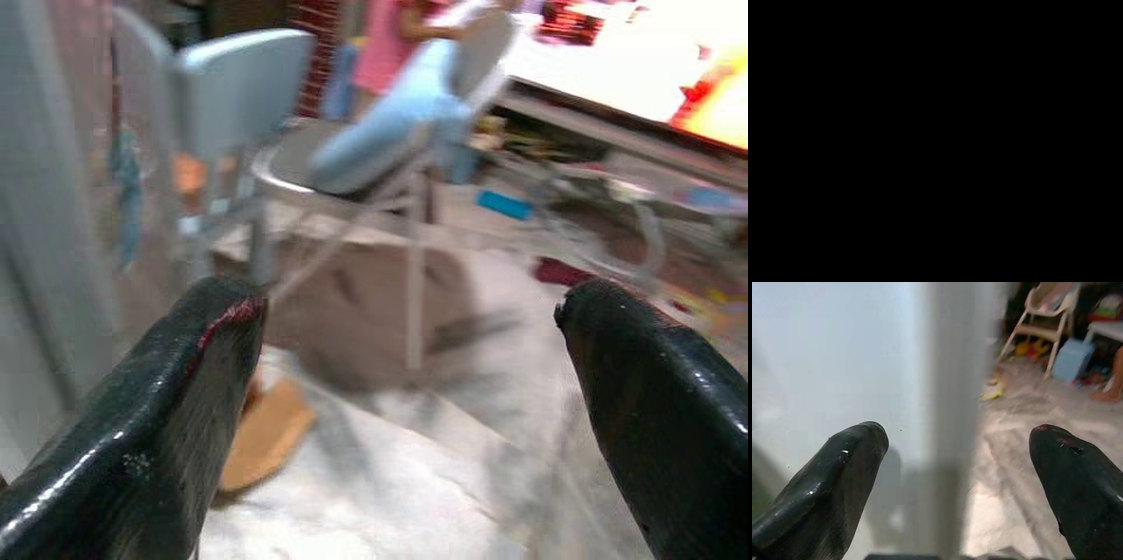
**Question:** Is the gap between the camera and pixel <421, 429> smaller than 0.5 metres?
**Answer:** No

**Question:** For this image, determine the depth of the chair @ <288, 161>. No need to be exact.
**Answer:** Somewhere near 0.98 metres.

**Question:** For this image, determine the depth of pixel <390, 388>. No need to be exact.
**Answer:** About 1.09 metres.

**Question:** Quick one: depth of pixel <448, 413>? No need to be exact.
**Answer:** Looks like 1.07 metres.

**Question:** Could you estimate how far pixel <651, 434> is from the camera? No need to be exact.
**Answer:** 0.07 metres or so.

**Question:** Report the point-to-point distance between pixel <421, 429> and the chair @ <288, 161>. No need to be exact.
**Answer:** 0.63 metres

**Question:** What's the as-the-crow-flies distance from pixel <652, 526> to pixel <469, 77>? No need to be exact.
**Answer:** Close to 0.90 metres.

